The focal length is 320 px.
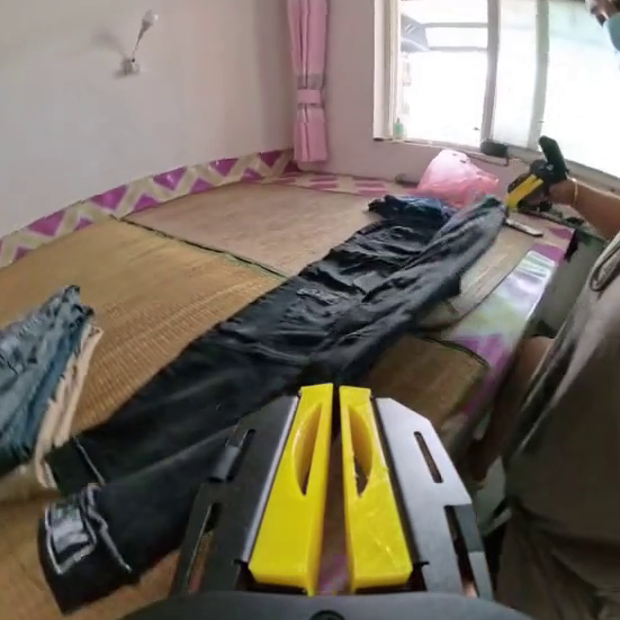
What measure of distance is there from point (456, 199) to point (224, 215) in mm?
1605

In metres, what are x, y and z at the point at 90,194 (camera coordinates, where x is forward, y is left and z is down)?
(2.491, 1.973, -1.141)

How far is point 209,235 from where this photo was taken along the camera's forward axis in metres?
1.728

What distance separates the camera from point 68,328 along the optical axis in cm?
80.7

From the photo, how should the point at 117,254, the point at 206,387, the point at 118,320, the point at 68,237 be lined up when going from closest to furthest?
the point at 206,387 → the point at 118,320 → the point at 117,254 → the point at 68,237

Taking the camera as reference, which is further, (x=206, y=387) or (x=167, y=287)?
(x=167, y=287)

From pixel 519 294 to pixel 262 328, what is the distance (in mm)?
965

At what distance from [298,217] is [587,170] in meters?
2.468

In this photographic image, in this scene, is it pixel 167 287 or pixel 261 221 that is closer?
pixel 167 287

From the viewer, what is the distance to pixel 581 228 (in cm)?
197.7

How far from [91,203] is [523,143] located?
12.647ft

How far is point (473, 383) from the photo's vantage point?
2.212 ft

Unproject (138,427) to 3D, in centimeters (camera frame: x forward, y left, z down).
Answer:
(60.7, 38.0, 23.5)

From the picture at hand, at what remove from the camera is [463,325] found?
2.889ft

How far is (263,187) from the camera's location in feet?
9.752

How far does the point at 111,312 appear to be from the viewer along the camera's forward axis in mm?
1077

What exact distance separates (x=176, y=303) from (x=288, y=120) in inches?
135.16

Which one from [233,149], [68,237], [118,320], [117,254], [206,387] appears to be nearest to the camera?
[206,387]

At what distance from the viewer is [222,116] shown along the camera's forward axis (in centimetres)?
309.2

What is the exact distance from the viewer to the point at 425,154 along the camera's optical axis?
2.895 meters

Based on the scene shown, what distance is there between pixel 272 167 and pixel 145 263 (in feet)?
9.068

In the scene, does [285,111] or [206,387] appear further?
[285,111]

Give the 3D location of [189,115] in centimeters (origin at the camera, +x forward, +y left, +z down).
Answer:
(285.9, 121.0, -199.6)
